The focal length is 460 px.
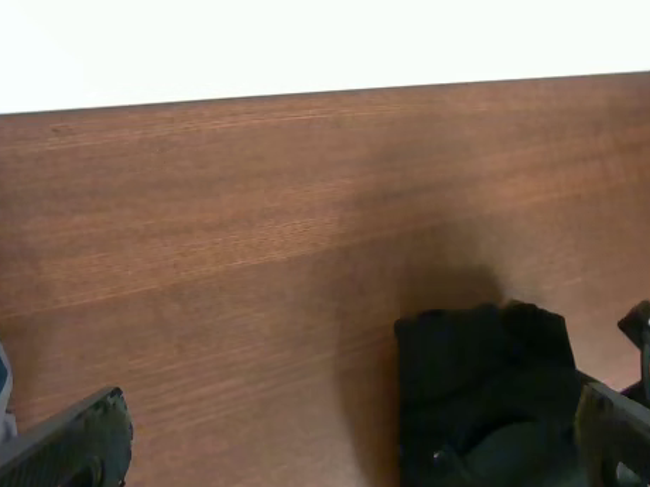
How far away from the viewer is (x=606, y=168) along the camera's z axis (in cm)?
54.0

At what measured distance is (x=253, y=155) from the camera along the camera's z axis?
40.3 centimetres

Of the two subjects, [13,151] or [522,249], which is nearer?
[13,151]

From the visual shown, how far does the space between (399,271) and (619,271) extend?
28.7cm

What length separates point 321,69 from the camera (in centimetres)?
40.2

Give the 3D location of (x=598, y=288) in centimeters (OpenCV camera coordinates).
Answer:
(30.6, 5.1, 49.1)

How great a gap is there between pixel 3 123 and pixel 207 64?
0.502 ft

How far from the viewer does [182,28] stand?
1.013ft

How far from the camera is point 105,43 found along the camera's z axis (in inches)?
11.93

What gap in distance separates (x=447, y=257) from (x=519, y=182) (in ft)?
0.439

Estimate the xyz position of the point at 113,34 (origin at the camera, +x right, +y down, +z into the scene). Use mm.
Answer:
(-133, -132, 298)

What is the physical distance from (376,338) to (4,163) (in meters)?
0.313

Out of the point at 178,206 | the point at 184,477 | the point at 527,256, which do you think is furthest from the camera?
the point at 527,256

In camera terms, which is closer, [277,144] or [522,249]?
[277,144]

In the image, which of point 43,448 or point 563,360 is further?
point 563,360

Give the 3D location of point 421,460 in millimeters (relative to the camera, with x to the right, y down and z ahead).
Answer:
(78, 176, 363)

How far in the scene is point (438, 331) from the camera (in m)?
0.403

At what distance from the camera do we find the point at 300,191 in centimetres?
40.8

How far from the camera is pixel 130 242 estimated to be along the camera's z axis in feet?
1.170

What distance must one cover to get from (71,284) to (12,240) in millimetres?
49

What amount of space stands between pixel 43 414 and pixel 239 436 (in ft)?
0.431

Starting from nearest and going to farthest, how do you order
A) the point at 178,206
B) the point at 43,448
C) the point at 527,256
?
the point at 43,448 → the point at 178,206 → the point at 527,256

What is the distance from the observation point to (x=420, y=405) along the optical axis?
382mm
